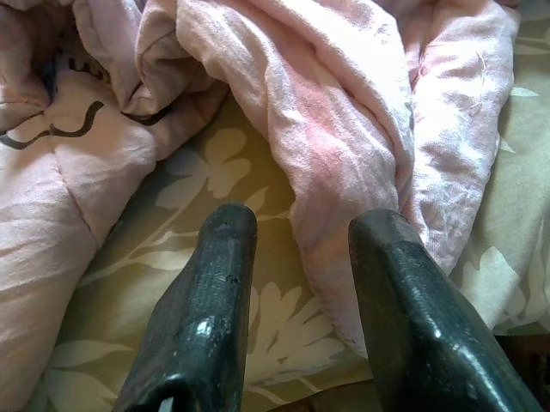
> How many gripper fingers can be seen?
Two gripper fingers.
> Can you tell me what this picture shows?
Two dark, shiny gripper fingers point toward crumpled pale pink cloth lying on a greenish fabric with a pale floral print.
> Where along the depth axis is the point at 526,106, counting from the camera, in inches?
6.1 in
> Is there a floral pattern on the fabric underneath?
Yes, the fabric underneath has a pale flower and leaf pattern.
